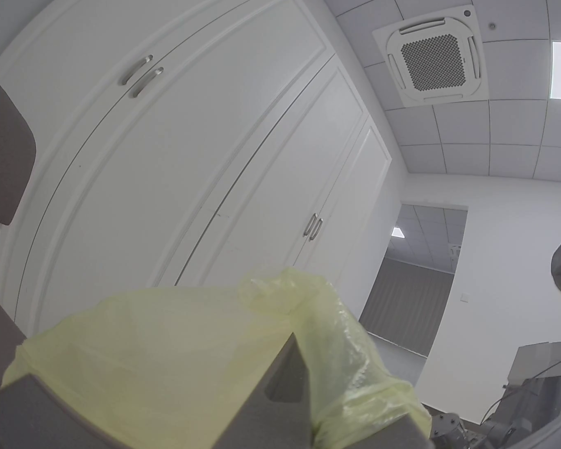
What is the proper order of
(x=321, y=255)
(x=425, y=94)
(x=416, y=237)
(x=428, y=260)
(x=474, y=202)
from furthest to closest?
1. (x=428, y=260)
2. (x=416, y=237)
3. (x=474, y=202)
4. (x=425, y=94)
5. (x=321, y=255)

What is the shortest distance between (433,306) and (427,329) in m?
0.64

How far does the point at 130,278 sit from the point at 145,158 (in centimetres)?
31.6

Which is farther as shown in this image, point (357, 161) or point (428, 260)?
point (428, 260)

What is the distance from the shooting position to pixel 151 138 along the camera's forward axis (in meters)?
0.50

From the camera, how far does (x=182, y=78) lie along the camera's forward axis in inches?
19.95

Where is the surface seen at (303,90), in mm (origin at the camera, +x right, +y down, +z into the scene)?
(76, -536, 753)

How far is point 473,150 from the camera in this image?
1.69 metres

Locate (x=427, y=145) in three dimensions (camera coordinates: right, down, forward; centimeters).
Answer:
(176.2, -97.0, 208.9)

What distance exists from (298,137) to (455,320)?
231.8 cm

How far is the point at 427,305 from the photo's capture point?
15.959 feet

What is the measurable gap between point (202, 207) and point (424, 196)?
2836mm

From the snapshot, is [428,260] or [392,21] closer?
[392,21]

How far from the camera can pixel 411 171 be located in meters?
2.70

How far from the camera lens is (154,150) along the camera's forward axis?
1.683 ft

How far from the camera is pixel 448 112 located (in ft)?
4.99

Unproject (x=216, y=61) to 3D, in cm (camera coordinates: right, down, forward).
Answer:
(-21.6, -48.7, 54.3)

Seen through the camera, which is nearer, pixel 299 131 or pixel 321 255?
pixel 299 131

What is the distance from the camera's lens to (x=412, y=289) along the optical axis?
211.00 inches

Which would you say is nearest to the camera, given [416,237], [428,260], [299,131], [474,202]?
[299,131]

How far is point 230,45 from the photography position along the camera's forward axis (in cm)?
55.1

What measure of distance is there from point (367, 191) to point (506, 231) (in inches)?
77.30

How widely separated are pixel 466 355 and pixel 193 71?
9.252ft
